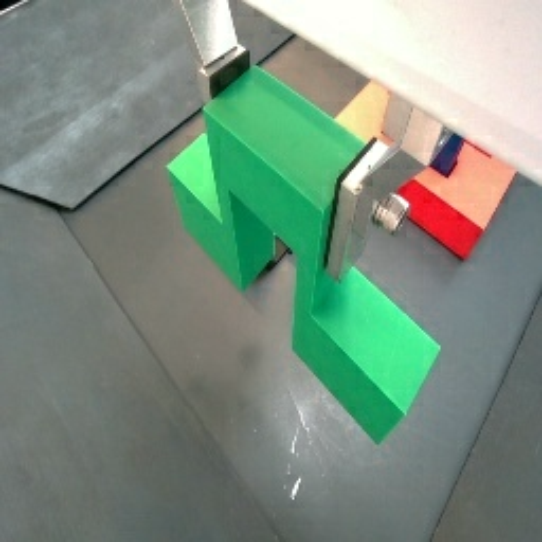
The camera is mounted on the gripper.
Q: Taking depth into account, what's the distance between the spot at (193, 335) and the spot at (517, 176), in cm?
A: Best guess: 52.2 cm.
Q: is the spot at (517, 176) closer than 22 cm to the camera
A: no
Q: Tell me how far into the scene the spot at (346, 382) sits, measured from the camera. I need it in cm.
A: 16.0 cm.
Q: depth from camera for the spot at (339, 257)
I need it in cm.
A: Around 12.4 cm.
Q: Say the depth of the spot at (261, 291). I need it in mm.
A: About 436 mm.
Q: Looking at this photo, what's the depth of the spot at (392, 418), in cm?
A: It's about 14.3 cm away.
